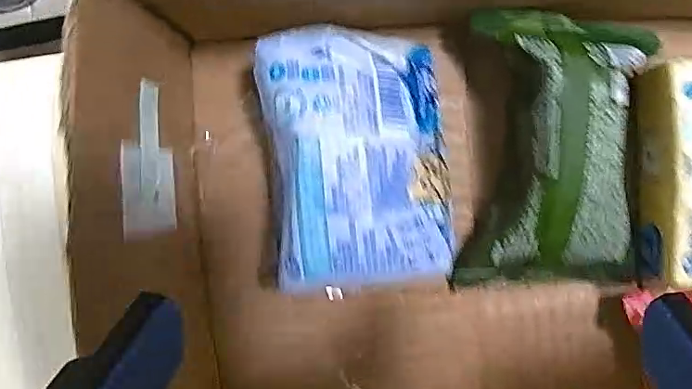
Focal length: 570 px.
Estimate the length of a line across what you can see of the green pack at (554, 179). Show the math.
Real size ~ 10.1 cm
Edge pixels: (547, 278), (566, 16)
Size in the image = sqrt((566 - 547)**2 + (278 - 16)**2) = 263 px
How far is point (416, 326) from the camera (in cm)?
22.6
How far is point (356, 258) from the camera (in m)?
0.187
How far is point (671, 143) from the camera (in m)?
0.199
